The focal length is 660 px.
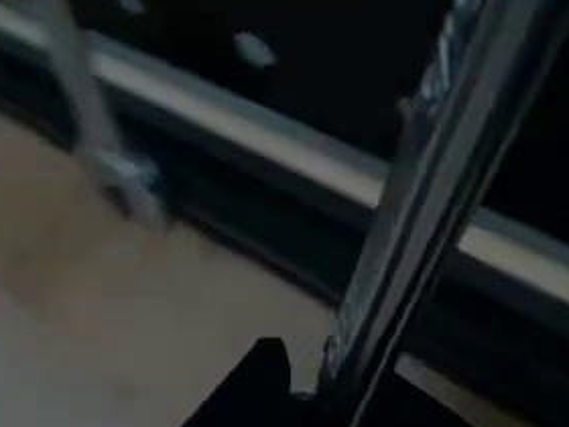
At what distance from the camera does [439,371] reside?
13.9cm

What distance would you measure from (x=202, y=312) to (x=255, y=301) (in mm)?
14

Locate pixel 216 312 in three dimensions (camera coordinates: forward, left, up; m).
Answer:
(0.161, 0.017, -0.024)

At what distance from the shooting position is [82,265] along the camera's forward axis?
17.5cm

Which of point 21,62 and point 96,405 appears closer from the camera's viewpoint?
point 96,405

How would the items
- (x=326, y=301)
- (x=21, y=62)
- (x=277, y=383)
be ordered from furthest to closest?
1. (x=21, y=62)
2. (x=326, y=301)
3. (x=277, y=383)

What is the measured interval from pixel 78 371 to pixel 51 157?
69mm

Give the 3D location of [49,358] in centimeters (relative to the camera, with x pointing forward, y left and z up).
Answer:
(16.3, 6.0, -3.7)

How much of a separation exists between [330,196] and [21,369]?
3.60 inches

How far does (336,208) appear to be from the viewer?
0.141 meters

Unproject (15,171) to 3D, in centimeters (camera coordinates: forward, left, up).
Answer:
(19.6, 8.2, 1.3)

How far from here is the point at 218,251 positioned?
169mm

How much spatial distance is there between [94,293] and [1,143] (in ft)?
0.220

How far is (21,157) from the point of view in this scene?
0.198m

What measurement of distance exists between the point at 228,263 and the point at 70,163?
0.063 meters

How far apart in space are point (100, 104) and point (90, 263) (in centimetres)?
5.7

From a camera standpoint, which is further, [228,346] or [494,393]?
[228,346]

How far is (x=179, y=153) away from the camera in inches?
6.20

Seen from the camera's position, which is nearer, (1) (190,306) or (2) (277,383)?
(2) (277,383)

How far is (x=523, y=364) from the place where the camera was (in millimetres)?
125

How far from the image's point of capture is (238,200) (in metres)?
0.151

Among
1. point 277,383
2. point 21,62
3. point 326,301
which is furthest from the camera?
point 21,62

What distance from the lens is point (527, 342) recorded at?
12.3 cm
